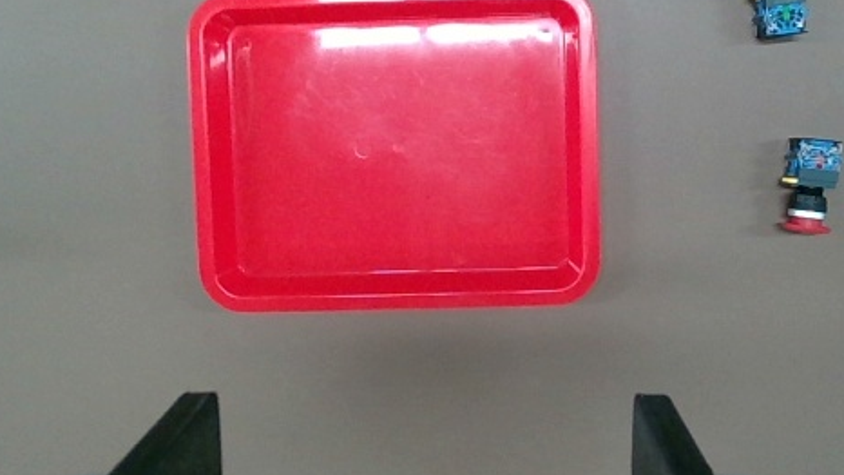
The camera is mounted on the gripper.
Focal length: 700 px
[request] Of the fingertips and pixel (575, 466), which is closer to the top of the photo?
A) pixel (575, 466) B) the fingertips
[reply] B
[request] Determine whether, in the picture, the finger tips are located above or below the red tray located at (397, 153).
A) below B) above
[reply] A
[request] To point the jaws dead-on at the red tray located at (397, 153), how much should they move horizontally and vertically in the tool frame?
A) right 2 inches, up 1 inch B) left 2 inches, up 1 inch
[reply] B
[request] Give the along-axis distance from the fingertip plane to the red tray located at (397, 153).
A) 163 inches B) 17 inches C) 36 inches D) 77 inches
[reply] B
